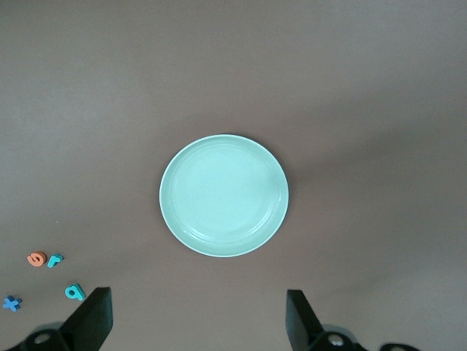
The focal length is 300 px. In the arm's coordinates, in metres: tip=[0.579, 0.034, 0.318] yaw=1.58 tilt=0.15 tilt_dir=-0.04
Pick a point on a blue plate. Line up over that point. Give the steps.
Blue plate: pixel (223, 190)
Where the gripper would land: (213, 172)
Offset right in the image ≈ 0.016 m
Offset up in the image ≈ -0.029 m
Image right, in the arm's axes = (cos(yaw), sin(yaw)) = (cos(1.58), sin(1.58)) = (-0.009, 1.000)
Image up, in the arm's axes = (-sin(yaw), cos(yaw)) = (-1.000, -0.009)
Move = offset right · image right + offset up · image up = 0.016 · (-0.009, 1.000) + (-0.029) · (-1.000, -0.009) = (0.029, 0.016) m
Target = tip + move = (0.579, 0.034) + (0.029, 0.016) = (0.608, 0.050) m
Length of the move = √(0.029² + 0.016²) = 0.033 m
Lined up to begin with (within 0.02 m)? 0.033 ≥ 0.02, so no
